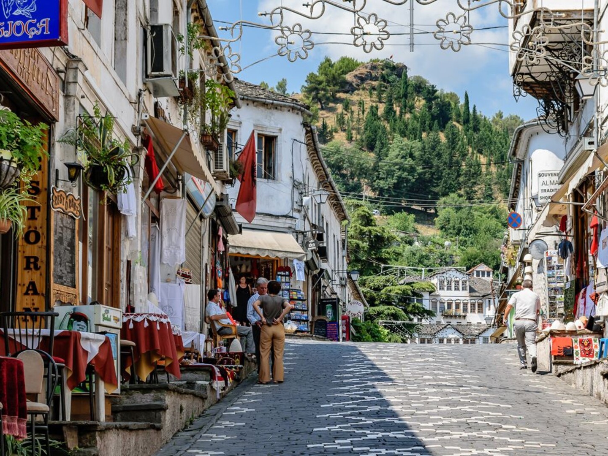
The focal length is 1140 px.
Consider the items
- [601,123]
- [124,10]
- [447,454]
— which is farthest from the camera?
[601,123]

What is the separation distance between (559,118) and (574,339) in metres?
12.7

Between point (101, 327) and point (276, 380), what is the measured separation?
24.3 ft

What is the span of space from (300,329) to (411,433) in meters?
28.8

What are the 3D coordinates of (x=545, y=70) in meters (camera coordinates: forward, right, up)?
(28.68, 6.12, 3.98)

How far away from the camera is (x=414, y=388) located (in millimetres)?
16595

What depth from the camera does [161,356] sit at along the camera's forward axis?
42.4 ft

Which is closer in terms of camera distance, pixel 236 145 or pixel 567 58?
pixel 567 58

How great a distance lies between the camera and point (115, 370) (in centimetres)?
1064

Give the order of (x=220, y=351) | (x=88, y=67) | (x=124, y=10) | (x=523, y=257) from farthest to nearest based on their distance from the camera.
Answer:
(x=523, y=257) > (x=220, y=351) > (x=124, y=10) > (x=88, y=67)

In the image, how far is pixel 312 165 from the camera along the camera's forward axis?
45484mm

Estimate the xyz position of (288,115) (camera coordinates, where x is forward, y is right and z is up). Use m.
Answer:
(41.32, -0.57, 4.07)

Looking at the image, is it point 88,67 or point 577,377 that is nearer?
point 88,67

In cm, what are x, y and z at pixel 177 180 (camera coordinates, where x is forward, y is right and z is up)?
(2084, -231, 86)

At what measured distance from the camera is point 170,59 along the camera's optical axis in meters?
18.0

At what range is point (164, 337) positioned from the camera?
512 inches

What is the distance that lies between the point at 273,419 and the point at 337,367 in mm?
7136

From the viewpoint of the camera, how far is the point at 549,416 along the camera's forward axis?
543 inches

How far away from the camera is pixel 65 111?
13021 mm

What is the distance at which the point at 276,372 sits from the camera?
18.0m

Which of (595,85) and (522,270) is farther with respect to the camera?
(522,270)

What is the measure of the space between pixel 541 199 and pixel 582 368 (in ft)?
46.2

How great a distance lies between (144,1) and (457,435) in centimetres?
948
